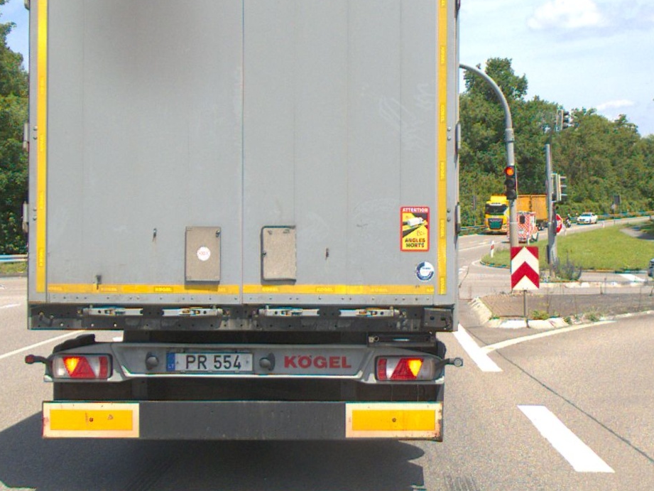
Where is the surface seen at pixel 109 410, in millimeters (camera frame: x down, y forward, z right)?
(933, 6830, -1291)

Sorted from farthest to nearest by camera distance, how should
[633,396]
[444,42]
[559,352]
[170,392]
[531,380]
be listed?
[559,352]
[531,380]
[633,396]
[170,392]
[444,42]

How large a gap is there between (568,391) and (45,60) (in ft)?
22.6

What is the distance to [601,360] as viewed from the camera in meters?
14.6

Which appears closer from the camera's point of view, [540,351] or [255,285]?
[255,285]

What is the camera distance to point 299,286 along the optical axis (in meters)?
6.65

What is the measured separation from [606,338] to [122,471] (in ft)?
39.3

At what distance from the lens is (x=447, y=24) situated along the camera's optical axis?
6644 mm

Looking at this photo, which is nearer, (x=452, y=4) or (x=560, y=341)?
(x=452, y=4)

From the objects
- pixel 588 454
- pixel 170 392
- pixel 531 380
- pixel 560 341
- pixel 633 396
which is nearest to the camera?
pixel 170 392

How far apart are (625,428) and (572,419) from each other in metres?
0.58

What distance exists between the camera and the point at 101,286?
22.2 ft

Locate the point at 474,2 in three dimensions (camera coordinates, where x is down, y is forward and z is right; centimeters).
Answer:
(-133, 655, 85)

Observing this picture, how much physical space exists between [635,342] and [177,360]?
462 inches

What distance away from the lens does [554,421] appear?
32.1 ft

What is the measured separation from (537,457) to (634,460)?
68 centimetres

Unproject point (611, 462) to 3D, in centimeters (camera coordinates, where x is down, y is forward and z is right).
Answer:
(143, 790, 196)

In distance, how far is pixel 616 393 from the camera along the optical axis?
455 inches

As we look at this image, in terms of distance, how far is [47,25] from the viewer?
6.68 meters

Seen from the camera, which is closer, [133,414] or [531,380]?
[133,414]

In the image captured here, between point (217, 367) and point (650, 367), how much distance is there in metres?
8.30

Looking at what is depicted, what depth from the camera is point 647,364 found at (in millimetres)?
14233

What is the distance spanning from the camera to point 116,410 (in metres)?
6.91
